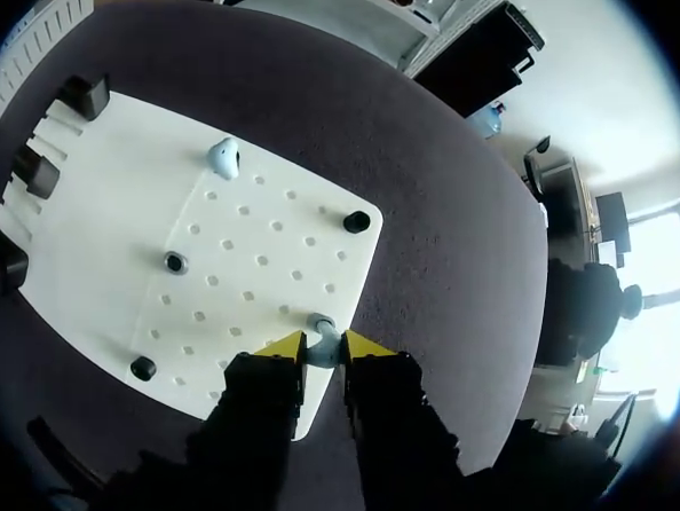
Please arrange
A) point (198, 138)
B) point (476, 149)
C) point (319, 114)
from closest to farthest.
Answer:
1. point (198, 138)
2. point (319, 114)
3. point (476, 149)

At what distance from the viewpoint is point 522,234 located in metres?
0.270

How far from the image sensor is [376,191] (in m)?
0.166

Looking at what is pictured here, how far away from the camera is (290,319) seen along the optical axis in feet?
0.411

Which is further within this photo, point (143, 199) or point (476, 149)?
point (476, 149)

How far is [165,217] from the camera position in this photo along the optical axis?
10.2 centimetres

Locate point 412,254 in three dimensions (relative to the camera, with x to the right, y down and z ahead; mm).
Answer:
(53, 0, 173)

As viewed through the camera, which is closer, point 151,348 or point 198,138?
point 151,348

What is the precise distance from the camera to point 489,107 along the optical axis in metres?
1.081

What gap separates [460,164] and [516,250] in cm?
14.1

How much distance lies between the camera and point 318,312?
13.2 centimetres

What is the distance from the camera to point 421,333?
6.66 inches

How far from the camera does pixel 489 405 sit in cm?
20.8

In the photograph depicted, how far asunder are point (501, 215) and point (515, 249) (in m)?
0.051

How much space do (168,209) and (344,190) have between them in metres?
0.104

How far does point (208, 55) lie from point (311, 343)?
22.8cm

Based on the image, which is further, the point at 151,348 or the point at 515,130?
the point at 515,130

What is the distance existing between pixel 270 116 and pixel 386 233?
114 mm

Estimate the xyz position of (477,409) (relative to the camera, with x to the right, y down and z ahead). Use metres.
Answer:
(0.155, 0.174, 0.198)

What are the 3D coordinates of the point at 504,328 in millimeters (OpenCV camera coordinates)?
(190, 86, 225)

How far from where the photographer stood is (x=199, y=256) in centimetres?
10.9

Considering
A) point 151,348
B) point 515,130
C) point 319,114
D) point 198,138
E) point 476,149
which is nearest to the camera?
point 151,348

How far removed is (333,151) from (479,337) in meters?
0.213
